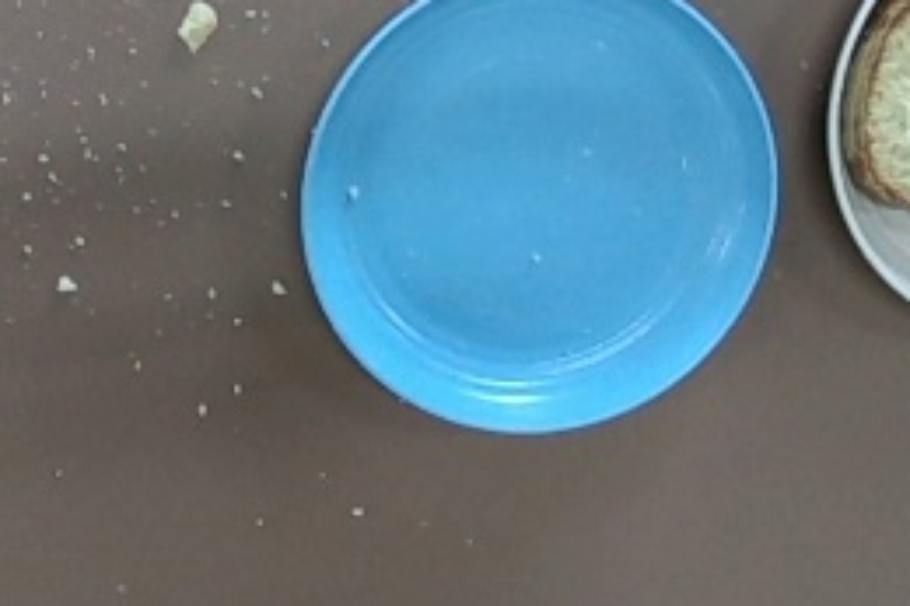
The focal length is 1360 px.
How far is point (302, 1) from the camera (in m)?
0.555
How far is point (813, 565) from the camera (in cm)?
62.1
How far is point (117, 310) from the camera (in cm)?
57.4
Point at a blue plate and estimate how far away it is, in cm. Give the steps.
Location: (544, 169)
Opposite edges: (302, 197), (775, 197)
Size in pixels = 775 − 302 = 473 px
True size ≈ 19.7 cm
Depth = focal length × true size ÷ size in pixels = 1360 × 19.7 ÷ 473 = 56.6 cm
